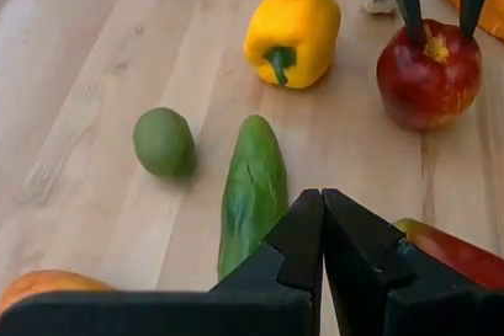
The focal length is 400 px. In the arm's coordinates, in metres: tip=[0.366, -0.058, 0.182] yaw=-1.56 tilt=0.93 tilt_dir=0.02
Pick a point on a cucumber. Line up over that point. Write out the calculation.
Cucumber: pixel (252, 185)
Spot straight below the gripper: (305, 326)
Offset right in the image ≈ -0.034 m
Offset up in the image ≈ 0.085 m
Image right, in the arm's axes = (cos(yaw), sin(yaw)) = (cos(-1.56), sin(-1.56)) = (0.011, -1.000)
Image up, in the arm's axes = (-sin(yaw), cos(yaw)) = (1.000, 0.011)
Move = offset right × image right + offset up × image up = -0.034 × (0.011, -1.000) + 0.085 × (1.000, 0.011) = (0.085, 0.035) m
New position = tip + move = (0.366, -0.058) + (0.085, 0.035) = (0.451, -0.023) m
Distance to move = √(0.085² + 0.035²) = 0.092 m
Lined up to begin with (within 0.02 m)? 0.092 ≥ 0.02, so no
